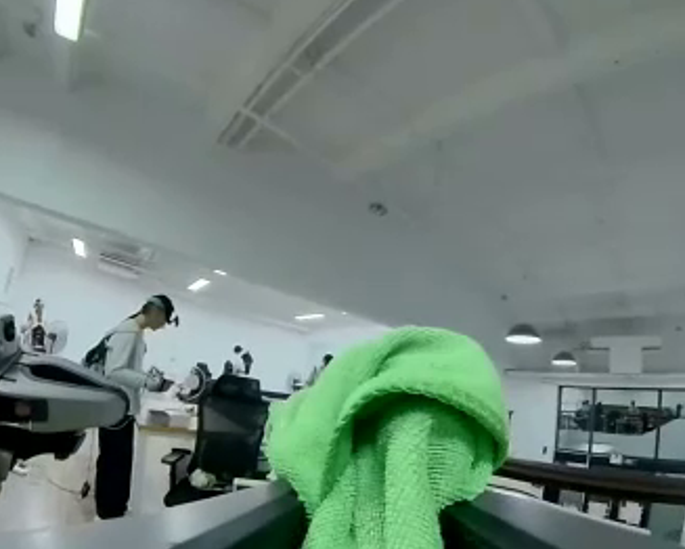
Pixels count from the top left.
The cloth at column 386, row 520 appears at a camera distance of 0.069 metres.
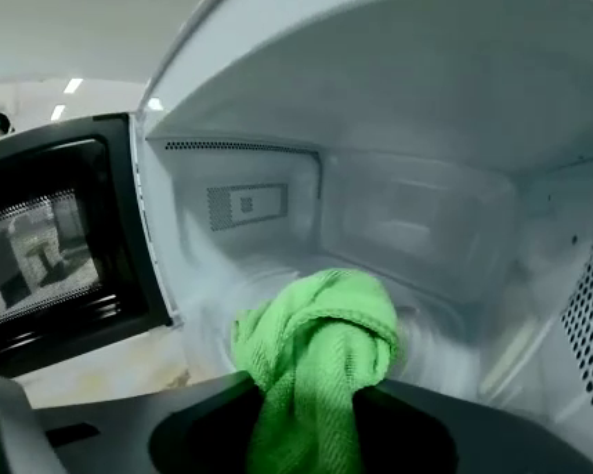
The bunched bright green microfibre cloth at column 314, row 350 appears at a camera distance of 0.075 metres.
